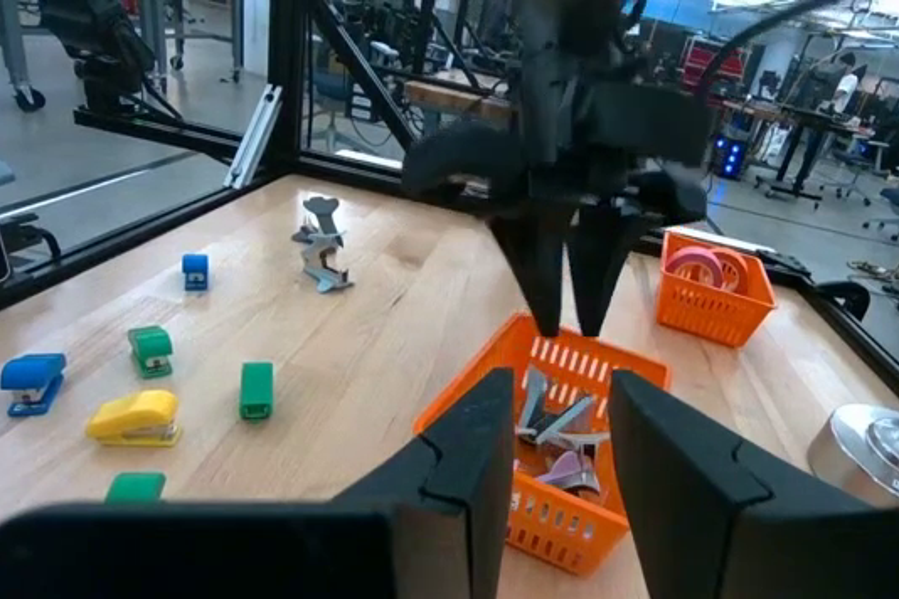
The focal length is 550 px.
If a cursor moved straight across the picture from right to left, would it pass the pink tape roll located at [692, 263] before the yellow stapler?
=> yes
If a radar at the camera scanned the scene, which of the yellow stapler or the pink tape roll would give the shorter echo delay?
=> the yellow stapler
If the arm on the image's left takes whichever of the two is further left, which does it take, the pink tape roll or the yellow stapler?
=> the yellow stapler
